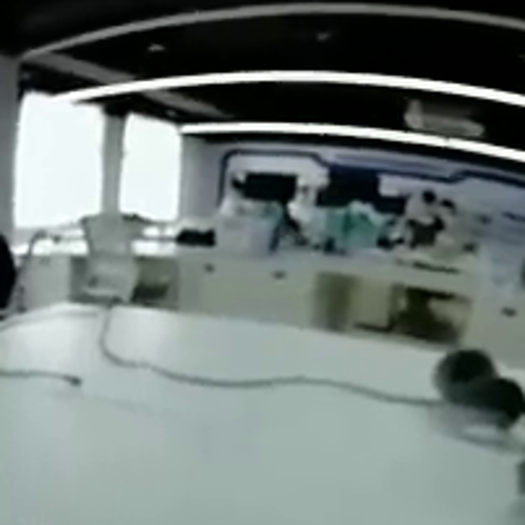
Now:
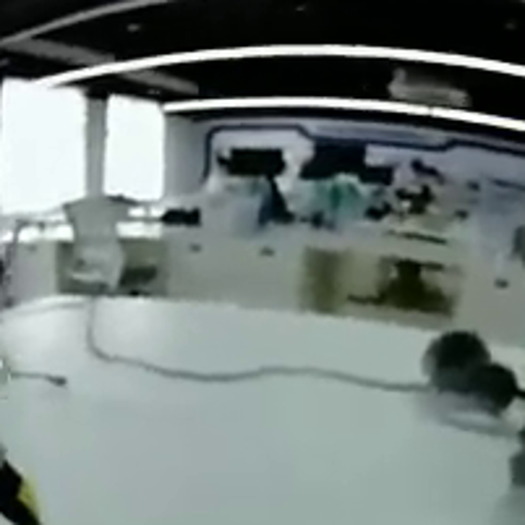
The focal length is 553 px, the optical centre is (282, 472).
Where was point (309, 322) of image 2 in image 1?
[321, 338]
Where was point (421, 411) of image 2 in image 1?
[431, 424]
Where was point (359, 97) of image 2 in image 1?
[374, 126]
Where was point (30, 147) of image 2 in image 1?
[47, 162]
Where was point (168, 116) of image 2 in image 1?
[185, 137]
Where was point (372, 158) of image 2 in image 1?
[386, 187]
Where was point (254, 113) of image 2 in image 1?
[270, 138]
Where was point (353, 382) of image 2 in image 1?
[363, 395]
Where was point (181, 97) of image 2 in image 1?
[199, 119]
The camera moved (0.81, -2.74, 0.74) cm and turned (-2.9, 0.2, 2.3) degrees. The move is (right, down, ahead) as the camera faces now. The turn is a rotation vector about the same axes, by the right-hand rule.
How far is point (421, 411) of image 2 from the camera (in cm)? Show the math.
In image 1: (431, 424)
Lens distortion: small
Without the rotation = (431, 424) rotated by (2.9, -0.2, -2.3) degrees = (427, 390)
Shift in y = 390 - 411 = -21 px
Pixels from centre = 390 - 472 = -82 px
Depth = (focal length × move down - pixels from centre × move ahead) / shift = (553 × (-2.74) - (-82) × 0.74) / (-21) = (-1515.22 - (-60.68)) / (-21) = -1454.54 / (-21) = 69.3 cm
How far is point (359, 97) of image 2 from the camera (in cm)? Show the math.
In image 1: (374, 126)
Lens distortion: too large to triangulate
Estimated depth ≈ 454.5 cm
